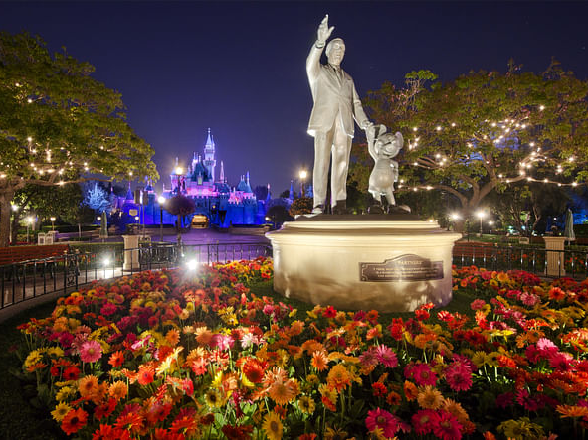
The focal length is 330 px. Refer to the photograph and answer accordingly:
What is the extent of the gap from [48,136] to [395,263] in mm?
14484

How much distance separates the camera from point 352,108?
6.56 m

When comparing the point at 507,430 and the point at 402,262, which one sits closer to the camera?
the point at 507,430

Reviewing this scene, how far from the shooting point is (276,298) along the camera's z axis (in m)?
5.92

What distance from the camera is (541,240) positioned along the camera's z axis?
72.0 ft

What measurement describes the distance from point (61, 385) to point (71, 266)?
1178cm

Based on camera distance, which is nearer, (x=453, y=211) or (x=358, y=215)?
(x=358, y=215)

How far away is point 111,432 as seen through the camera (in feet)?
5.91

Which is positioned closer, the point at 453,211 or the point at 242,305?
the point at 242,305

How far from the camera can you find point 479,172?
17.5 m

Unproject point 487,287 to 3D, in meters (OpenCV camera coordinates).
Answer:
(3.93, 1.38, 6.75)

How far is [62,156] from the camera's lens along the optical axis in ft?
49.7

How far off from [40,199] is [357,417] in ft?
86.0

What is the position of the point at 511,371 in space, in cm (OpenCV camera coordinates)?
(161, 113, 246)

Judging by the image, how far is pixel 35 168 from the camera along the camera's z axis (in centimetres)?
1493

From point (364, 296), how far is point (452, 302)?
1.85m

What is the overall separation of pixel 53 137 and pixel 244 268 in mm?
10843

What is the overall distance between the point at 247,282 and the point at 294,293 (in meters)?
1.92

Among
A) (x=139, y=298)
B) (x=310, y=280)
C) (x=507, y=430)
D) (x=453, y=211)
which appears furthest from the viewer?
(x=453, y=211)

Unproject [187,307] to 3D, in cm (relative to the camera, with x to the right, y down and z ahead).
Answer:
(-135, 111, 413)

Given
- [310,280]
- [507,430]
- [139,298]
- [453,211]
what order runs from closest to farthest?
[507,430] < [139,298] < [310,280] < [453,211]

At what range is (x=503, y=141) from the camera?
54.8ft

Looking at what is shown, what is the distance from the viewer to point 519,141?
16.4 m
